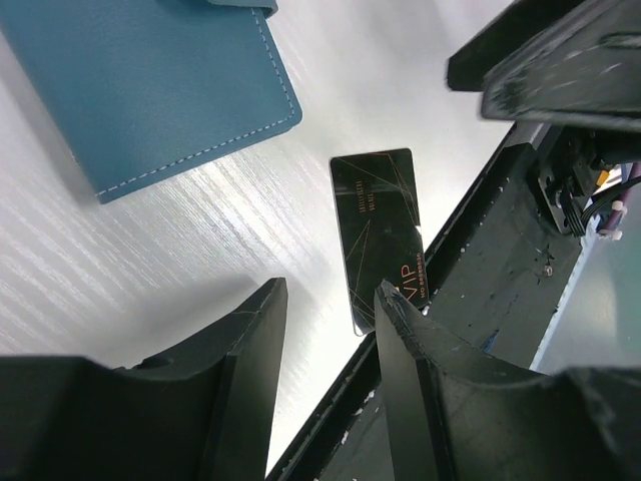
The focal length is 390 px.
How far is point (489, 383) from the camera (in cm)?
6.1
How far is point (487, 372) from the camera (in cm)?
6.9
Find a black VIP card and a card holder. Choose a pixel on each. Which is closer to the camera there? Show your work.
Black VIP card: at (375, 184), depth: about 19.1 cm
Card holder: at (154, 89), depth: about 11.3 cm
Depths: 11.3 < 19.1
Answer: card holder
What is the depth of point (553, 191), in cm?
27.6
